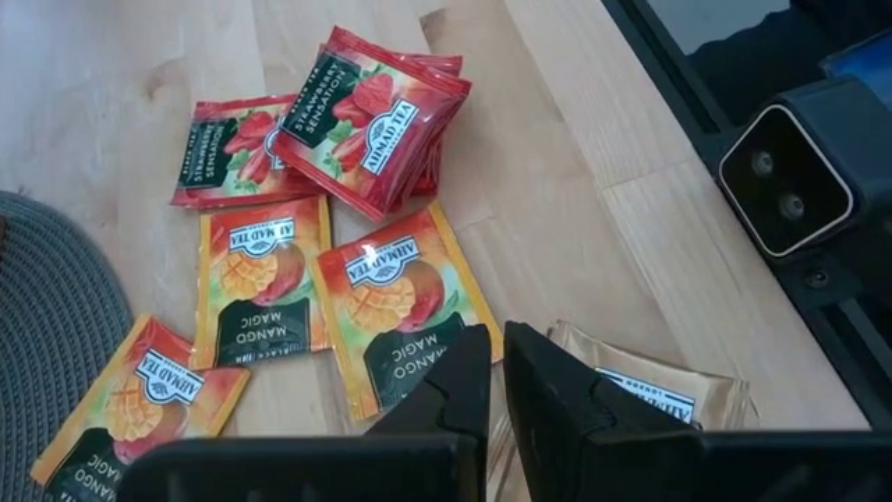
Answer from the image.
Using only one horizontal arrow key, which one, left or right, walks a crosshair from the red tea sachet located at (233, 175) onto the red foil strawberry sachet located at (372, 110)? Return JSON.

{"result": "right"}

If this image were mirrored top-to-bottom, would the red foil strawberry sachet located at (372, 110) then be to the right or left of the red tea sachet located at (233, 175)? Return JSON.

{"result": "right"}

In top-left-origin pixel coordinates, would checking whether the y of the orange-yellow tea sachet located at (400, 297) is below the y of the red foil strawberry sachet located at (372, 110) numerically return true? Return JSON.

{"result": "no"}

